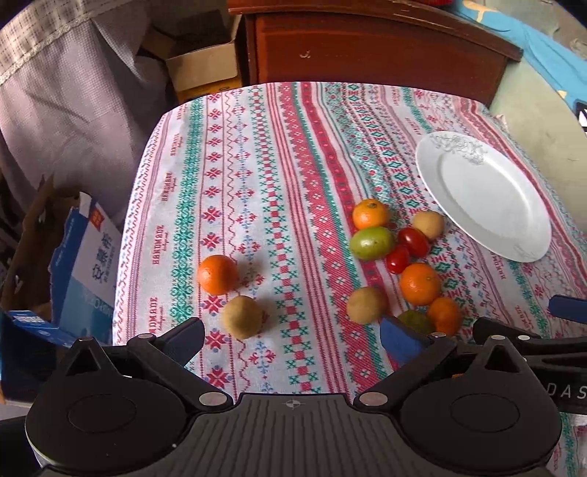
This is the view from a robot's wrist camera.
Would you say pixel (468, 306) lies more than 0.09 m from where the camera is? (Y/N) Y
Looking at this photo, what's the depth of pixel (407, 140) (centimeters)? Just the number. 31.7
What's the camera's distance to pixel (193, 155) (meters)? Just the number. 0.295
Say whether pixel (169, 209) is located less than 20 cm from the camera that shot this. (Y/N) N
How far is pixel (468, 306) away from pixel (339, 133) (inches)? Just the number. 9.7
